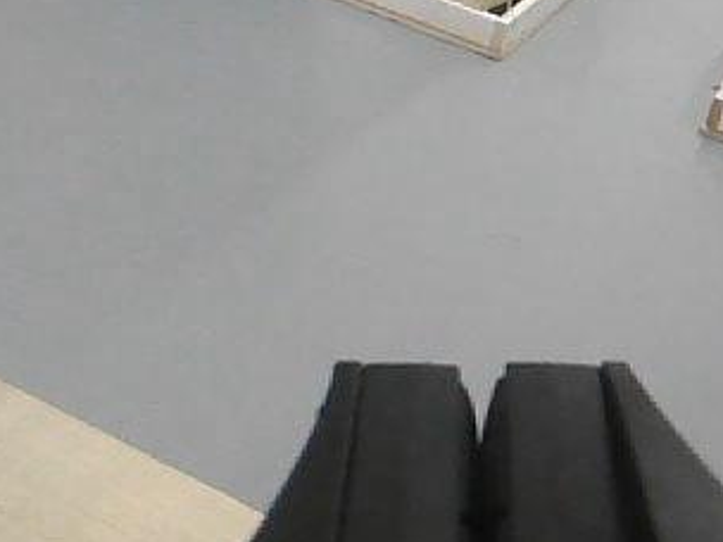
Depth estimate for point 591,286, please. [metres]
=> Somewhere near 2.086 m.
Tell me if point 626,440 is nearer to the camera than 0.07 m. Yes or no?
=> no
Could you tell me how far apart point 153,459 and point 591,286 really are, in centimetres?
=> Approximately 86.5 cm.
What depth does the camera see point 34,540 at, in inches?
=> Depth: 56.7 in.
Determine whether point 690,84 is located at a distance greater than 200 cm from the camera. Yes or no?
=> yes
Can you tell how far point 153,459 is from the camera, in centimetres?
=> Roughly 157.7 cm from the viewpoint.
